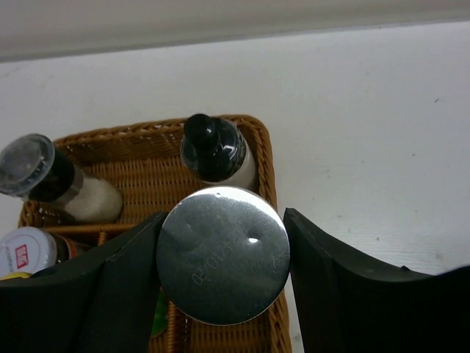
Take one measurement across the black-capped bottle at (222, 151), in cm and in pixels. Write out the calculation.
True size ≈ 7.1 cm
Edge pixels: (181, 146), (252, 155)
Size in the image = sqrt((252 - 181)^2 + (155 - 146)^2) = 72 px
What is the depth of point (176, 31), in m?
0.508
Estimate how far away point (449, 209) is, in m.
0.320
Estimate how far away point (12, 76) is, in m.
0.527
